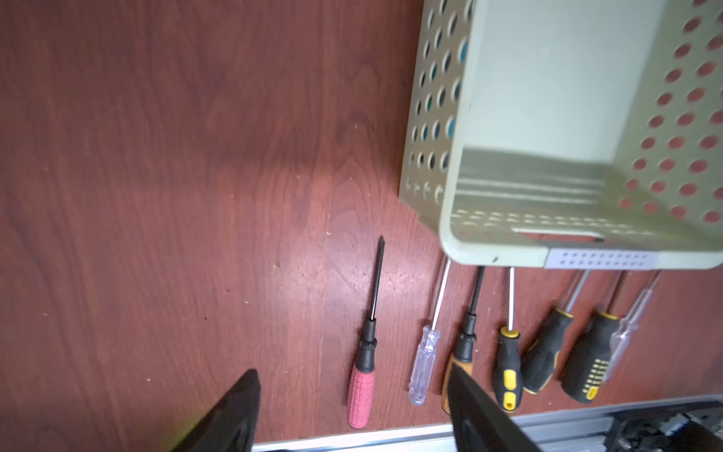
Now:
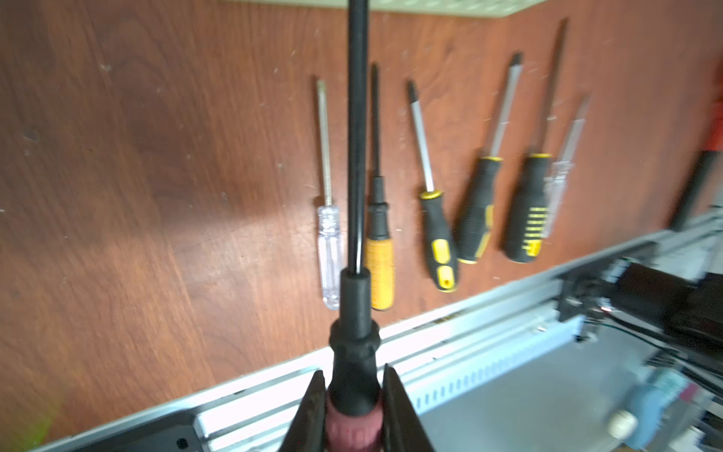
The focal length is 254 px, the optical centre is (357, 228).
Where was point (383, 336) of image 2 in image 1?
[442, 430]
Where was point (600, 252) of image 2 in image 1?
[659, 400]
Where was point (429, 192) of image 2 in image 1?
[509, 331]
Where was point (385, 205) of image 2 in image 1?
[474, 336]
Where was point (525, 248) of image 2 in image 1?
[585, 392]
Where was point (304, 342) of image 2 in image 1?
[382, 420]
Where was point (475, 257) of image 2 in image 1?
[537, 390]
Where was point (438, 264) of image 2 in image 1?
[506, 390]
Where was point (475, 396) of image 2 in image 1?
out of view
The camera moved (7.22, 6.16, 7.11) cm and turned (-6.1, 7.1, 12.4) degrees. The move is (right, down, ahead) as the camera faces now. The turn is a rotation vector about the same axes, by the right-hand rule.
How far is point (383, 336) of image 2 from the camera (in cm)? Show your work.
Same point in image 1: (442, 430)
Lens distortion: small, but non-square pixels can throw off triangulation
Depth: about 24.1 cm
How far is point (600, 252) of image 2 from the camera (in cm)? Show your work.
Same point in image 1: (659, 400)
Lens distortion: small, but non-square pixels can throw off triangulation
Depth: about 33.9 cm
